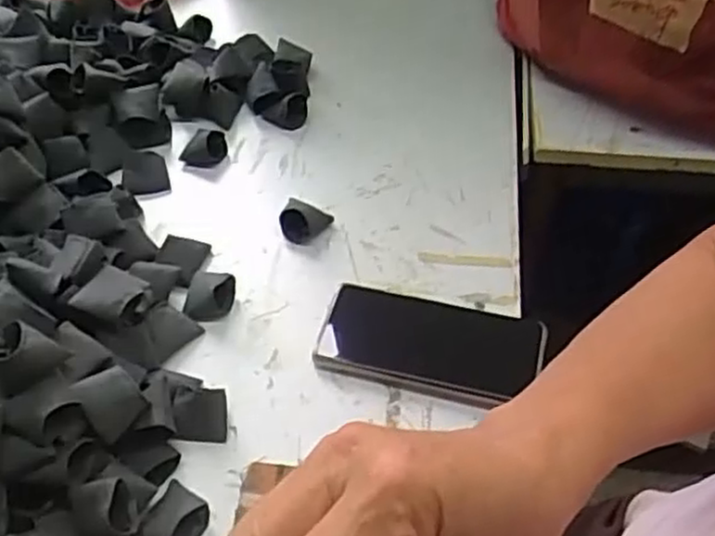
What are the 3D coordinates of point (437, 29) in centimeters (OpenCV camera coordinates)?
(8.9, -26.7, 82.8)

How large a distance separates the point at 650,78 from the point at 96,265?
0.480 m

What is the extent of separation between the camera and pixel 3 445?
44.6cm

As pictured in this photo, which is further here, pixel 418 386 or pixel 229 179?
pixel 229 179

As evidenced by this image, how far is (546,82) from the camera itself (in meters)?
0.733

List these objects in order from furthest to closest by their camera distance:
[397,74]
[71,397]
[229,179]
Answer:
[397,74] → [229,179] → [71,397]

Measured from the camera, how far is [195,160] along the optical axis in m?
0.686

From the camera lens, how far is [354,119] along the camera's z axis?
0.734 m

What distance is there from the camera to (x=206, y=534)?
0.471 m

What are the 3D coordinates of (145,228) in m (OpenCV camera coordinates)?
(-0.183, -0.034, 0.640)

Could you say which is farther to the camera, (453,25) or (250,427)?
(453,25)

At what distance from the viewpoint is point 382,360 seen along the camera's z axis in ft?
1.978

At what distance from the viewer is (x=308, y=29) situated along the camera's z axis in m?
0.822

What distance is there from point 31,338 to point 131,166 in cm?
26.0

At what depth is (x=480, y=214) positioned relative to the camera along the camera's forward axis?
642 mm

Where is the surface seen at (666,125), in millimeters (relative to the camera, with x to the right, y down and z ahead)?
(282, -130, 674)

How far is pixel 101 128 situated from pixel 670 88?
508 mm

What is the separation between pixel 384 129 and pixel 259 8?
238mm

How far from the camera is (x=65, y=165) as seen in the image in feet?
2.190

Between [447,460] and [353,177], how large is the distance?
48.0 cm

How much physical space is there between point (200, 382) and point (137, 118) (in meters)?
0.274

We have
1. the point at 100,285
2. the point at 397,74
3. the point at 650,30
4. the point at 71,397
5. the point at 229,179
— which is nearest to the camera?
the point at 71,397

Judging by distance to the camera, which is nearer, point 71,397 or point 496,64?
point 71,397
